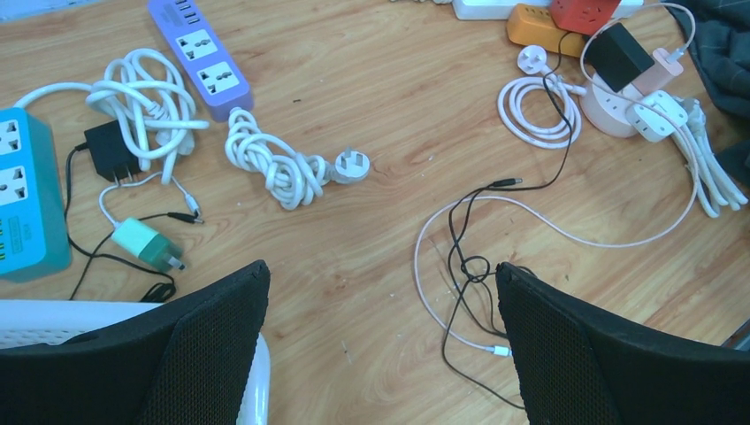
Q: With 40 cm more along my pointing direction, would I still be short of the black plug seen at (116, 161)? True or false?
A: False.
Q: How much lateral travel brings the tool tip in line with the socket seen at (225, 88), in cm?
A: left by 17.0
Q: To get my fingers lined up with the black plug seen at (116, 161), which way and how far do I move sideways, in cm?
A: left by 25.7
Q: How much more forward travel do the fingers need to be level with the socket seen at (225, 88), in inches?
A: 10.9
